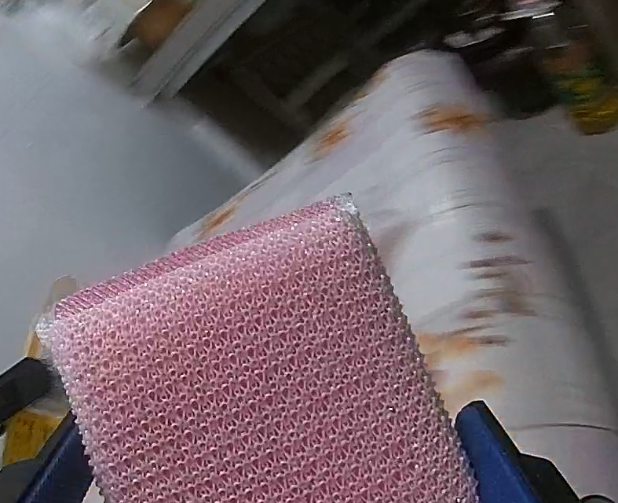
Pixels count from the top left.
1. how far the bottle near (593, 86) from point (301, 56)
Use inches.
40 inches
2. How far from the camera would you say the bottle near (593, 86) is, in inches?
34 inches
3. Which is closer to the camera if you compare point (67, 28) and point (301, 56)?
Point (67, 28)
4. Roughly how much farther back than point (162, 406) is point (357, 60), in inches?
55 inches
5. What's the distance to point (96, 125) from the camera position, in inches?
40 inches
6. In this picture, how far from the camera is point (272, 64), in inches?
63 inches
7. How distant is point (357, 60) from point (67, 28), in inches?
35 inches
